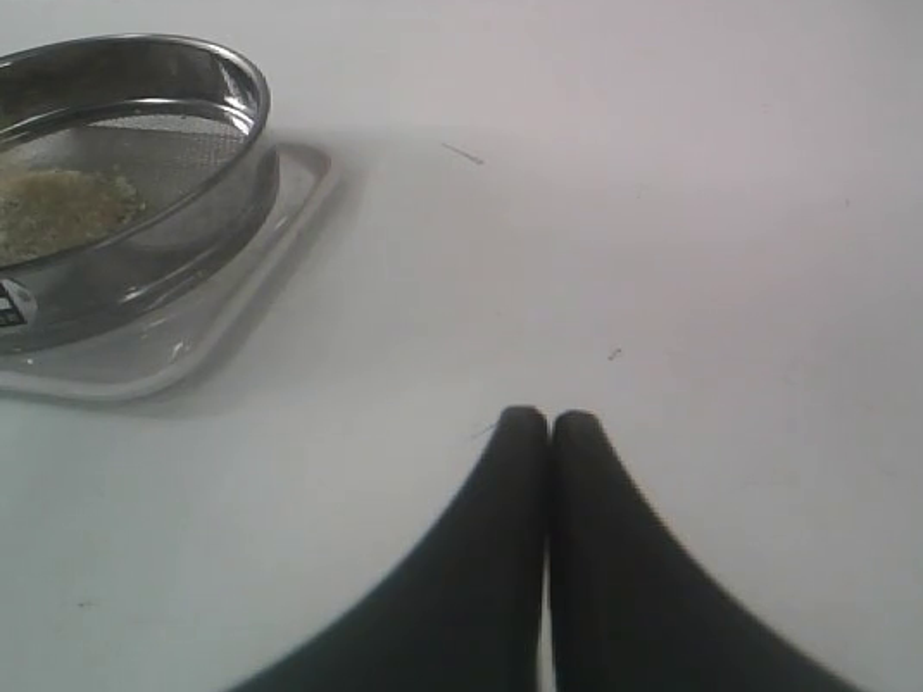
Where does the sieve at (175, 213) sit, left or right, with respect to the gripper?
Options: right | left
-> left
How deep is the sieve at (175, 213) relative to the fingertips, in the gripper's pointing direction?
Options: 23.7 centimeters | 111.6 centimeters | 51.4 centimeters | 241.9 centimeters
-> 23.7 centimeters
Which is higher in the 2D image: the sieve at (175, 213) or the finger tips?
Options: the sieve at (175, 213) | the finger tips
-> the sieve at (175, 213)
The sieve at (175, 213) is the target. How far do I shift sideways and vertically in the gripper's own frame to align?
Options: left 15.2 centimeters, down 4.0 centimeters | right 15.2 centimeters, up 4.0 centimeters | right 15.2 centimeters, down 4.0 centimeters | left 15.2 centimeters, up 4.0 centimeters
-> left 15.2 centimeters, down 4.0 centimeters
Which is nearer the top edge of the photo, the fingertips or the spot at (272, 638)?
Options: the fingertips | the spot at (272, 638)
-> the fingertips
